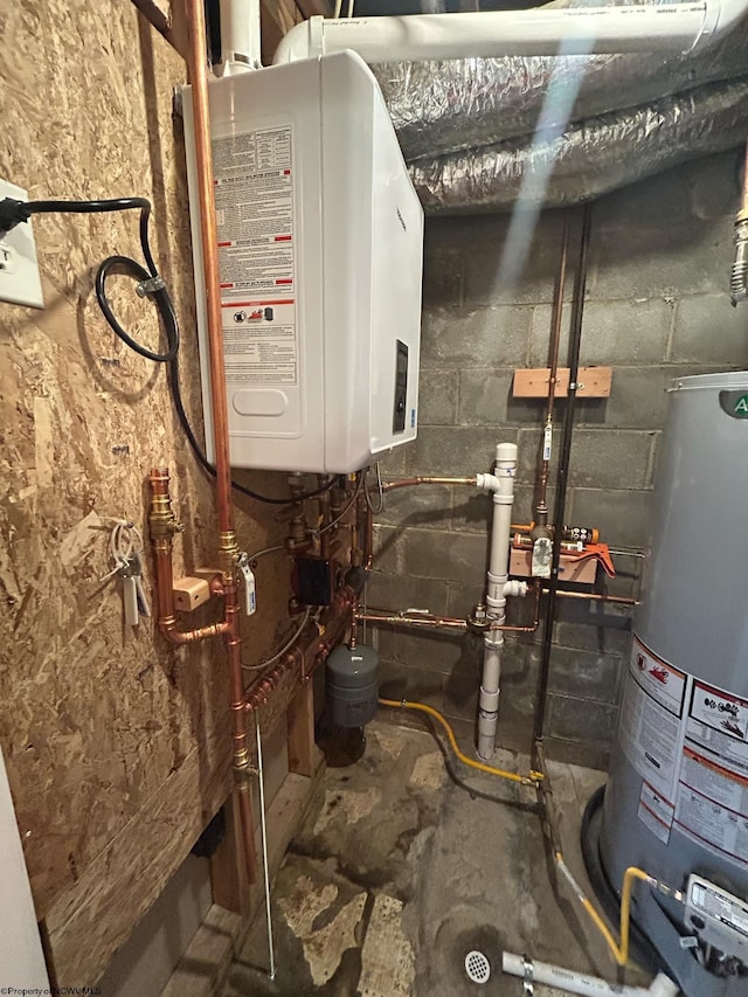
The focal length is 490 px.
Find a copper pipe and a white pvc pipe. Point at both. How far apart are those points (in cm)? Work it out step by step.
Copper pipe: pixel (553, 367), depth ~ 148.9 cm
White pvc pipe: pixel (497, 593), depth ~ 161.6 cm
Offset in the image plane ~ 71.9 cm
Depth offset = 161.6 - 148.9 = 12.7 cm
Total distance = sqrt(offset in the image plane**2 + depth offset**2) = sqrt(71.9**2 + 12.7**2) = 73.0 cm
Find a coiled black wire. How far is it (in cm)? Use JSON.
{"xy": [161, 305], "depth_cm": 82.4}
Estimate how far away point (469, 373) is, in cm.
160.6
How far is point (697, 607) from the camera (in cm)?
103.6
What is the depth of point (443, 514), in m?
1.723
